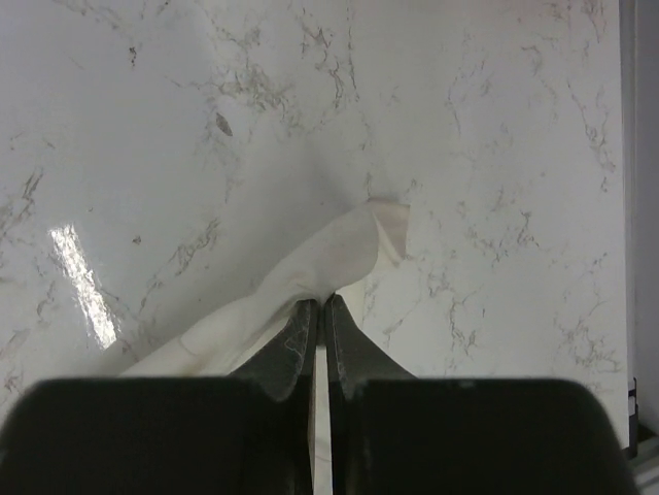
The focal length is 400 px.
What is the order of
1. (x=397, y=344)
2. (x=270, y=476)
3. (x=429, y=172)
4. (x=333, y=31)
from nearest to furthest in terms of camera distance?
(x=270, y=476) < (x=333, y=31) < (x=429, y=172) < (x=397, y=344)

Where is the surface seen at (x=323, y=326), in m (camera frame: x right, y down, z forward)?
(-0.001, 0.023, 0.119)

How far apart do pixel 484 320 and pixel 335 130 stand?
6.97 inches

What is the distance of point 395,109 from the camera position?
247mm

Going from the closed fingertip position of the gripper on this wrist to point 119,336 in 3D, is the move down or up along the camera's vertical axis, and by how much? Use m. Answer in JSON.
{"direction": "down", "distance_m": 0.031}

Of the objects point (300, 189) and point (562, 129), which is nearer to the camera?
point (300, 189)

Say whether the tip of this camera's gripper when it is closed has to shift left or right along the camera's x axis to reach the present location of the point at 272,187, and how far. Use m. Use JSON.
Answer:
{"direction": "left", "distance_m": 0.031}

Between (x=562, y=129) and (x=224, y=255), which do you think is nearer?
(x=224, y=255)

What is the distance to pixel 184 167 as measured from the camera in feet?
0.732

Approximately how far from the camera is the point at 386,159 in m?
0.252

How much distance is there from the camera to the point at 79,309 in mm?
225

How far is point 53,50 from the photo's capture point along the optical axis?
19.6 cm

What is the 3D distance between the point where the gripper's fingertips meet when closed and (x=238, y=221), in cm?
10.8

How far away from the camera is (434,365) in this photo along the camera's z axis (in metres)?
0.296

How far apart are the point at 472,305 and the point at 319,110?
0.571 feet

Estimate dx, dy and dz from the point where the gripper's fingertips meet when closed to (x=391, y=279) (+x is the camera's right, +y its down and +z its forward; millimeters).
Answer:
(45, 0, 123)

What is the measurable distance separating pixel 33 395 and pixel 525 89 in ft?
1.001

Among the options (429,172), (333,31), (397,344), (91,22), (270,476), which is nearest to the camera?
(270,476)

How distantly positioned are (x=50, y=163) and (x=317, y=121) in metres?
0.144

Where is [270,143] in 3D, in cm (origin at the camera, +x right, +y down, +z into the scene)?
(-3.3, -6.0, 23.2)

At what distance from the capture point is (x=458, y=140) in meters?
0.262

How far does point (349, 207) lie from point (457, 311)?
0.374ft

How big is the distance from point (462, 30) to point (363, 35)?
65 millimetres

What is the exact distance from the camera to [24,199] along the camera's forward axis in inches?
8.13

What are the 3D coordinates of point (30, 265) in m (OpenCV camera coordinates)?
(-0.160, 0.009, 0.214)

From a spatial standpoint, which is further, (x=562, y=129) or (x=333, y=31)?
(x=562, y=129)

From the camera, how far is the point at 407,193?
0.261 metres
